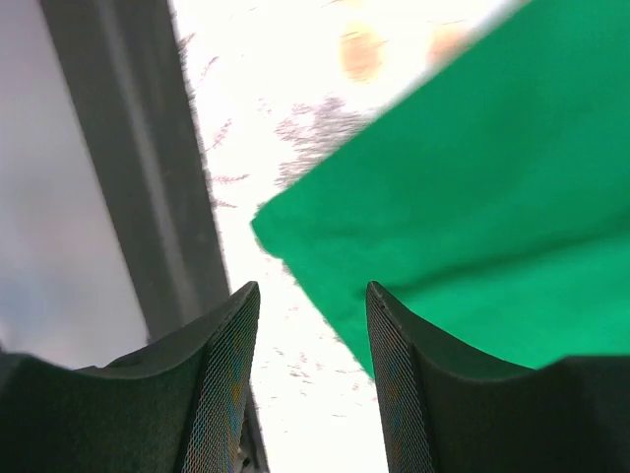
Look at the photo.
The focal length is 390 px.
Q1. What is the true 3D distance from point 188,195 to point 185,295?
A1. I'd say 9.7 centimeters.

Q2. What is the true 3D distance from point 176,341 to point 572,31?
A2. I'd say 18.2 centimeters.

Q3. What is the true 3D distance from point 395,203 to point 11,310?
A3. I'd say 57.6 centimeters.

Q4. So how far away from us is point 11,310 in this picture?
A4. It's about 53.1 centimeters away.

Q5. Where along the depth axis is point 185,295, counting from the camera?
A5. Point 185,295 sits about 33.7 centimeters away.

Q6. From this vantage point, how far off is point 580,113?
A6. I'd say 16.1 centimeters.

